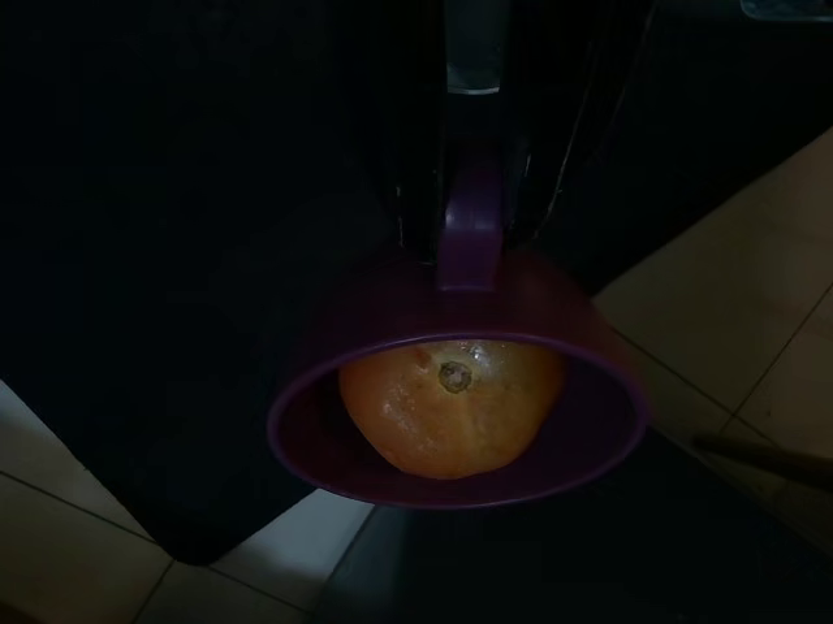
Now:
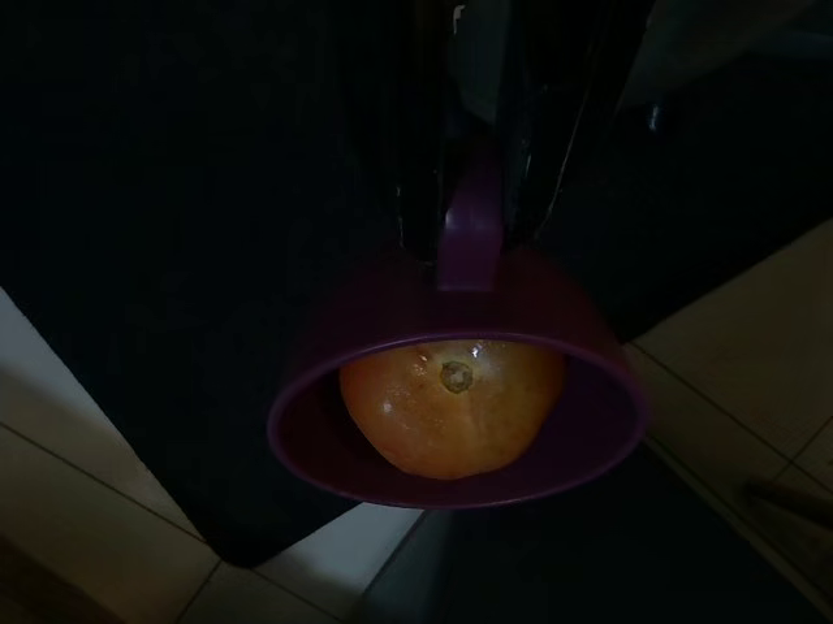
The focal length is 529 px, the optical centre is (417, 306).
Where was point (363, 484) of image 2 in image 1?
on the gripper
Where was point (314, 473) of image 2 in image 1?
on the gripper
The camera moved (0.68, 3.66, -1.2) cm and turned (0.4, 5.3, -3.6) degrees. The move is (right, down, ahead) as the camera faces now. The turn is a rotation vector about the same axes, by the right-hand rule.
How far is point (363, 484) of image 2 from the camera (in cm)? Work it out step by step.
In image 1: it moves with the camera, so can't triangulate
Depth by eye ≈ 15.1 cm
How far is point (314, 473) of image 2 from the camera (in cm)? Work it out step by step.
In image 1: it moves with the camera, so can't triangulate
Depth by eye ≈ 14.1 cm
